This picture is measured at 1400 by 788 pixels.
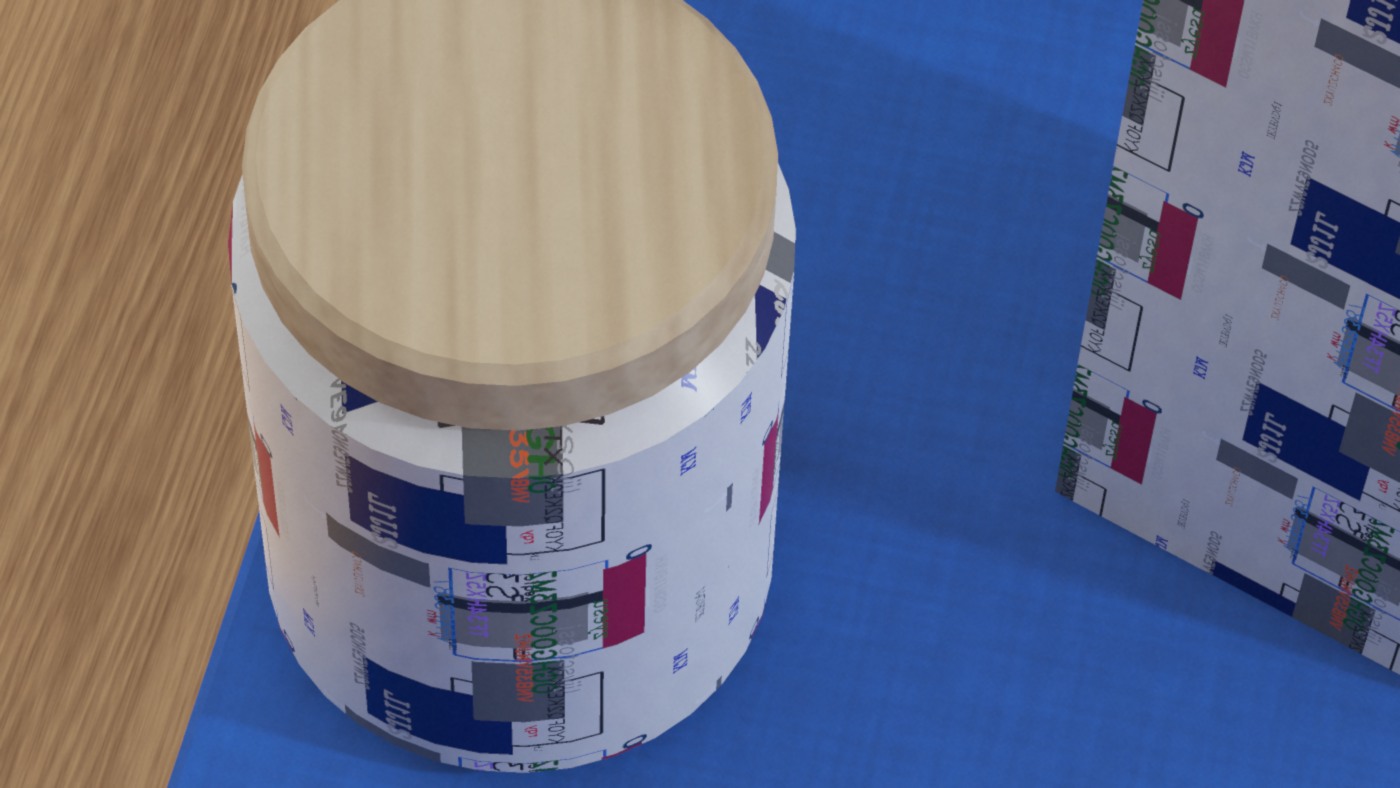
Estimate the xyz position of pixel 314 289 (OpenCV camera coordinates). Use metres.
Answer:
(-0.051, -0.014, 0.563)

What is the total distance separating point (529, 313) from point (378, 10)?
0.178 ft

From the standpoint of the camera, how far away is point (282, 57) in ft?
1.919

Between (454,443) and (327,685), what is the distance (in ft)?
0.284

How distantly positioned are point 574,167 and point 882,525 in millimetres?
121

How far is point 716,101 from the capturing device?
0.581m

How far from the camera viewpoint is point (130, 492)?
4.995 ft

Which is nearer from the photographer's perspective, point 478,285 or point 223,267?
point 478,285

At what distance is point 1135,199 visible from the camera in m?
0.606

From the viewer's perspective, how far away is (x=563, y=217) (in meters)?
0.570

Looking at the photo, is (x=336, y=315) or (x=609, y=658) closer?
(x=336, y=315)

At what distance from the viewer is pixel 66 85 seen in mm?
1618

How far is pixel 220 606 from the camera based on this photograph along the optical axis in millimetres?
1498

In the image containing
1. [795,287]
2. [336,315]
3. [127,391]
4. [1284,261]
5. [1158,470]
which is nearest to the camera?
[336,315]

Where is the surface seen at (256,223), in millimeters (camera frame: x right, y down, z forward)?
(-59, -23, 570)

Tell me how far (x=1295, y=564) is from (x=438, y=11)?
0.163 m

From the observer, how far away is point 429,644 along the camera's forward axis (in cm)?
61.3

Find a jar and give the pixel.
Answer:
(514, 367)
